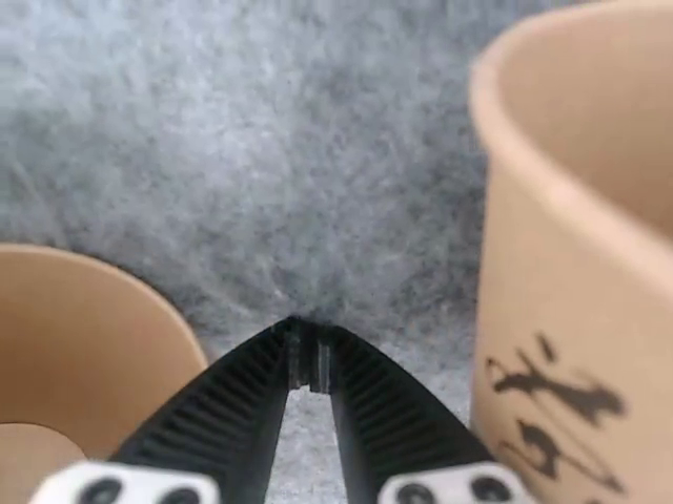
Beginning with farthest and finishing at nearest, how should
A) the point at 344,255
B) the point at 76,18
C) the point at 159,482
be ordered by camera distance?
1. the point at 344,255
2. the point at 76,18
3. the point at 159,482

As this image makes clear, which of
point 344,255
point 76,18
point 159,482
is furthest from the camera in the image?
point 344,255

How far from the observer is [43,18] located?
13.7 centimetres

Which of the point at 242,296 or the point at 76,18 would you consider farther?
the point at 242,296

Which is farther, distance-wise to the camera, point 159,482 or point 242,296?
point 242,296

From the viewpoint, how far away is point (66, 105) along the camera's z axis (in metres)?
0.15

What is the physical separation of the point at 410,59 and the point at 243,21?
50mm

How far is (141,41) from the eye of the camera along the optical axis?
14.1cm

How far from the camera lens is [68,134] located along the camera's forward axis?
0.515 feet

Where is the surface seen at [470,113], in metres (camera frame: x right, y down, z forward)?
(0.040, -0.045, 0.153)

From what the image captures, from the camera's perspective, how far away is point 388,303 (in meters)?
0.19

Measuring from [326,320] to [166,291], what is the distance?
66mm

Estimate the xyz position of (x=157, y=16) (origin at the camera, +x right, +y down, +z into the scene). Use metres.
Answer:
(-0.055, -0.068, 0.137)

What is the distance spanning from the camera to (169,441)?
0.287ft

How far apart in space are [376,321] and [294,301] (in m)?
0.04

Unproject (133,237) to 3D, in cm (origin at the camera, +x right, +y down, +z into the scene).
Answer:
(-8.0, -0.6, 17.9)

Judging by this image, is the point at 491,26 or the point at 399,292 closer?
the point at 491,26

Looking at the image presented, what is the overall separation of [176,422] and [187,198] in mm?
96

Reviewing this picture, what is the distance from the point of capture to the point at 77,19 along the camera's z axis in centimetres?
13.7

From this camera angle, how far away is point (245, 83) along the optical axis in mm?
147

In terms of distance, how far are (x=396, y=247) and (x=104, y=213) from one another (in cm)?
10.8

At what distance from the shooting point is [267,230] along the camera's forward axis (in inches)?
6.92

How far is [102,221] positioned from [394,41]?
0.12 metres
